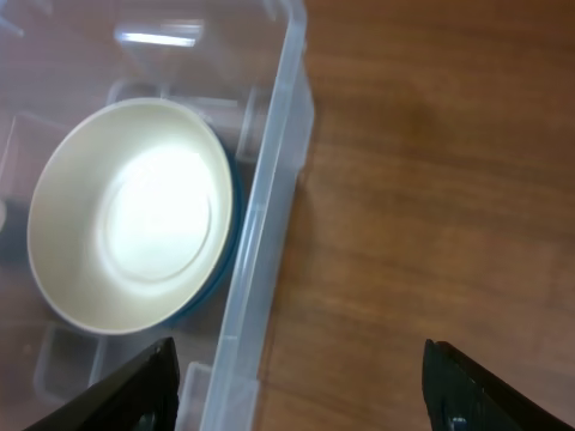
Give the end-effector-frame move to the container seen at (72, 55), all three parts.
Estimate: 23.5 centimetres to the left, 5.6 centimetres up and 33.4 centimetres forward.

